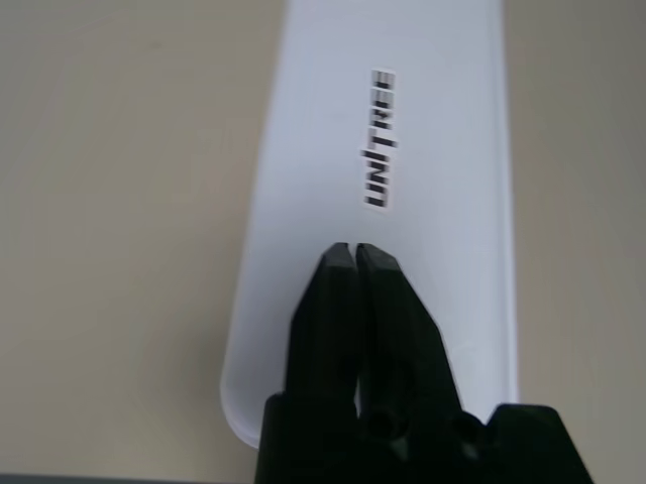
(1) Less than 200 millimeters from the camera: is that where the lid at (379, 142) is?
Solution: Yes
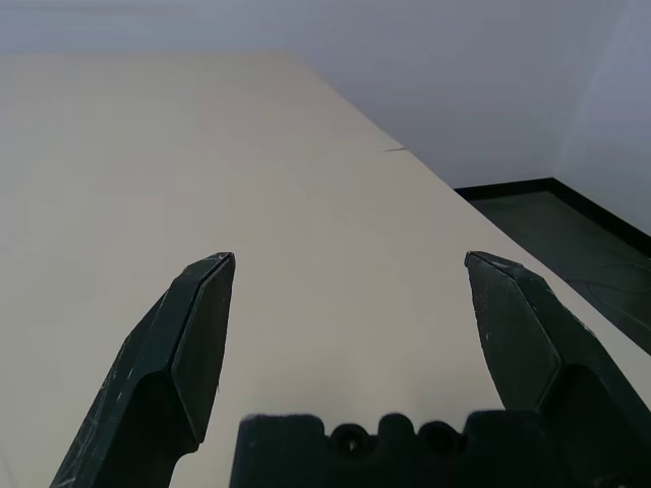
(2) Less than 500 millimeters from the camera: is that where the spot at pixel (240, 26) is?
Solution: No
